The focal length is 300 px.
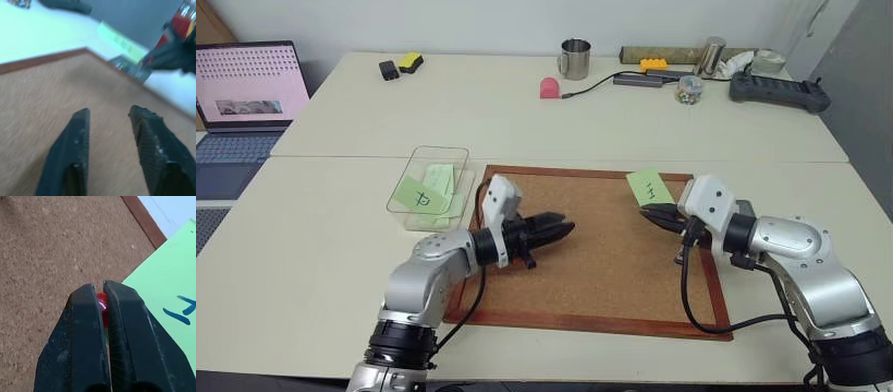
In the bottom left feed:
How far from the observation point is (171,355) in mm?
70

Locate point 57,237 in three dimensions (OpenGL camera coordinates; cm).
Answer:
(-2.9, 4.1, -21.0)

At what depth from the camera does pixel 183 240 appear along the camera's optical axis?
0.498 ft

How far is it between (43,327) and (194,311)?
0.08m

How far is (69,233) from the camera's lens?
217 mm

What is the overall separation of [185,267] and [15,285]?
0.10 meters

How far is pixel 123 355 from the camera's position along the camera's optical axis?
0.225ft

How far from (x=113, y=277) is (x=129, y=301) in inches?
5.10

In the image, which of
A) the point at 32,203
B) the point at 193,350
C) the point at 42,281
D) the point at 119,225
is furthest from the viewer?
the point at 119,225

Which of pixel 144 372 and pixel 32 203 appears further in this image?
pixel 32 203

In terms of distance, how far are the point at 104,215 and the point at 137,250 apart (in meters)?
0.04

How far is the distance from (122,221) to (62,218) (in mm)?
55

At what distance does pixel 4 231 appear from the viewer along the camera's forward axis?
193 mm

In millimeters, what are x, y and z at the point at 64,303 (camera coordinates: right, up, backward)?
(-21, -6, -184)

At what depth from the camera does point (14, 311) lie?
0.17 meters

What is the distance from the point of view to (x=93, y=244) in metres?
0.22

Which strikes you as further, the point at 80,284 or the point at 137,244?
the point at 137,244

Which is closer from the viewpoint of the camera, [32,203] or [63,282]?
[63,282]

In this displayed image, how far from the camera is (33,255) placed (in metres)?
0.19

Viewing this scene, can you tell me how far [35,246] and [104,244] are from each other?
5.5cm

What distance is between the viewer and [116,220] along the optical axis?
0.25 meters

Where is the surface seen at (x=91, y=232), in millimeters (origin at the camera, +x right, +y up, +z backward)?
(-5, 47, -227)

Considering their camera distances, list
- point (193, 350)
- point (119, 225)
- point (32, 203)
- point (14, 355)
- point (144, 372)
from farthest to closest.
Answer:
point (119, 225) > point (32, 203) > point (14, 355) > point (193, 350) > point (144, 372)
